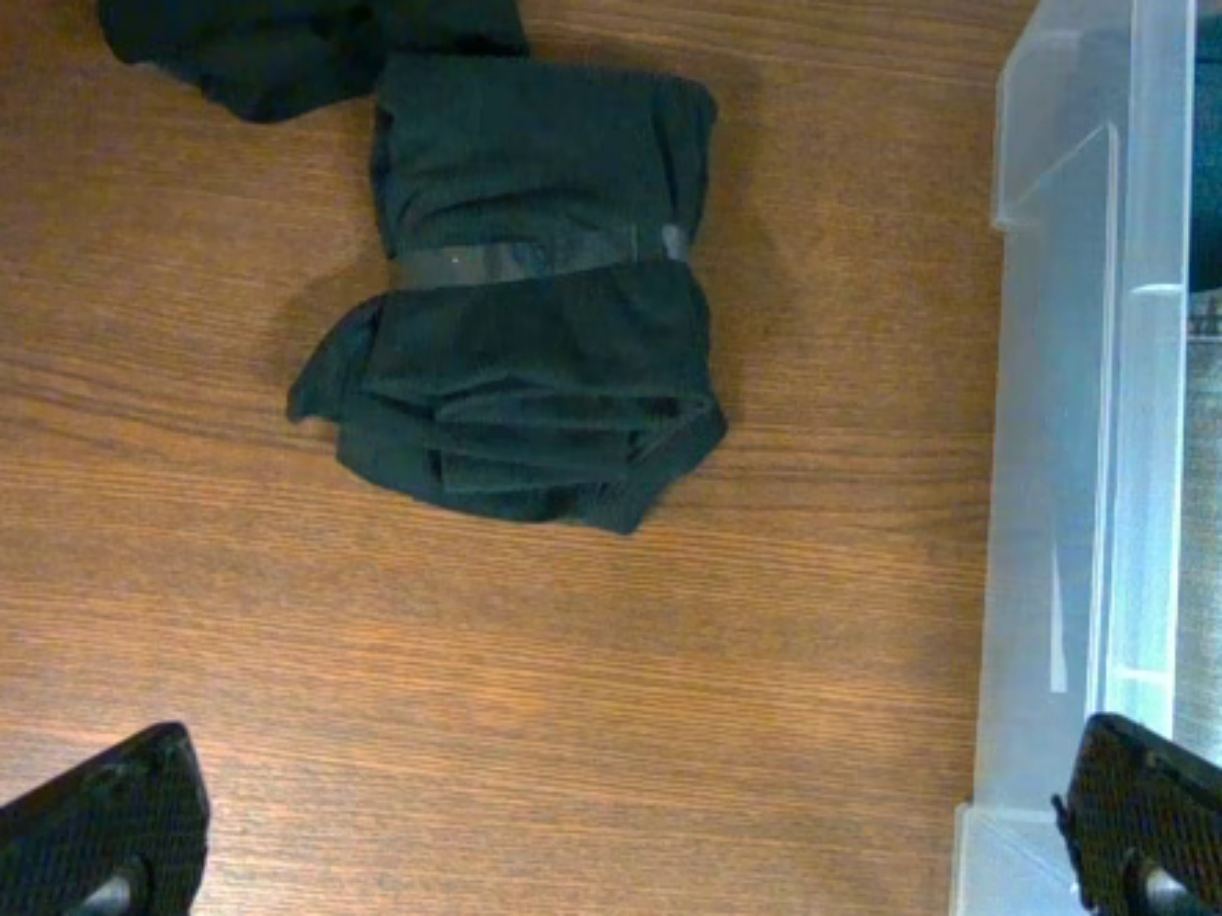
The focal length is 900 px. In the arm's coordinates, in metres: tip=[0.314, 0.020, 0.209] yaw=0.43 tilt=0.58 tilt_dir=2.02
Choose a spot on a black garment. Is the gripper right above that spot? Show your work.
Black garment: pixel (277, 26)
Spot straight below the gripper: (647, 628)
Gap right in the picture ≈ -0.124 m
Gap up in the picture ≈ 0.197 m
Picture right, in the arm's axes = (cos(yaw), sin(yaw)) = (cos(0.43), sin(0.43)) = (0.909, 0.417)
Picture up, in the arm's axes = (-sin(yaw), cos(yaw)) = (-0.417, 0.909)
Move = gap right × picture right + gap up × picture up = -0.124 × (0.909, 0.417) + 0.197 × (-0.417, 0.909) = (-0.195, 0.127) m
New position = tip + move = (0.314, 0.020) + (-0.195, 0.127) = (0.119, 0.147) m
Distance to move = √((-0.195)² + 0.127²) = 0.233 m
Lined up (within 0.02 m)? 0.233 ≥ 0.02, so no
